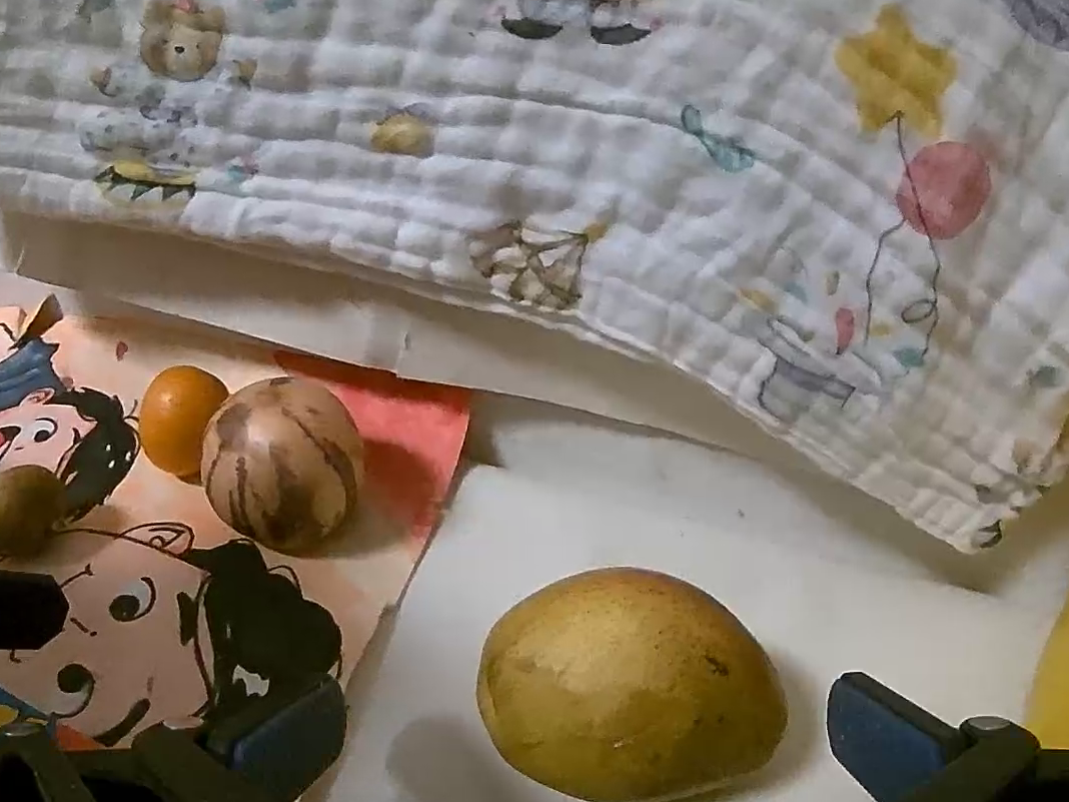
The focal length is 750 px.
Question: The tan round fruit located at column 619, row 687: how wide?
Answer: It's about 0.060 m across.

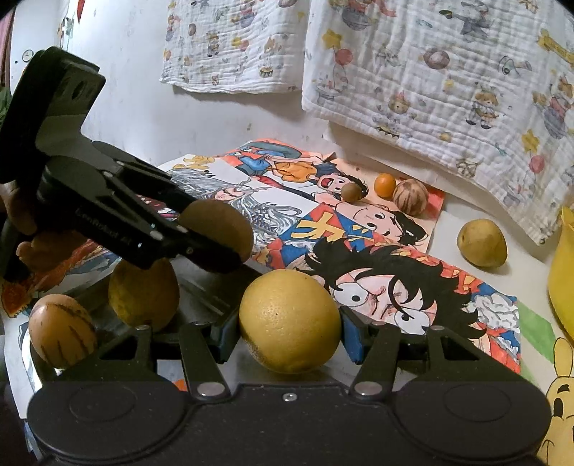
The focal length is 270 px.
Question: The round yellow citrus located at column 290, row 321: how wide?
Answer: It's about 0.045 m across.

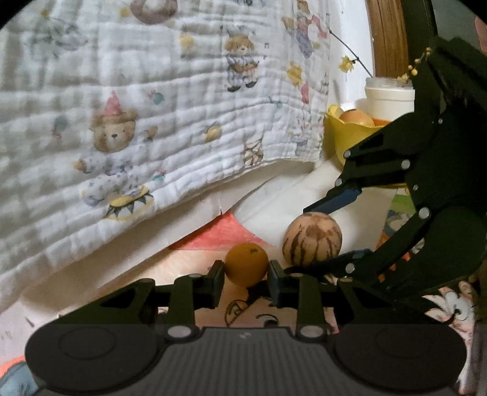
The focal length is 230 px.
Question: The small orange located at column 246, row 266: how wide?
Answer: It's about 0.034 m across.

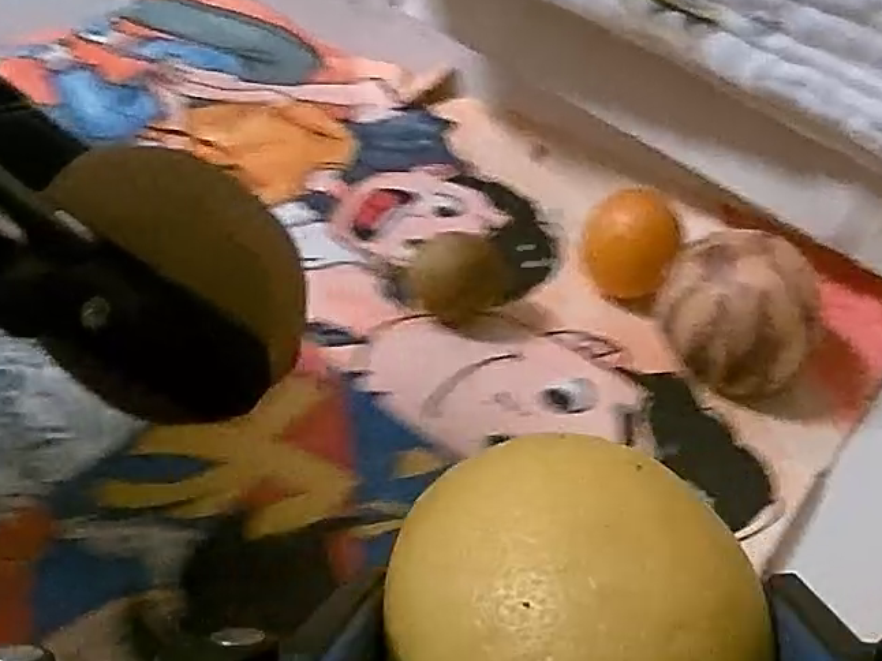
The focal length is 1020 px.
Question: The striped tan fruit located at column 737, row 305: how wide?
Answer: It's about 0.047 m across.

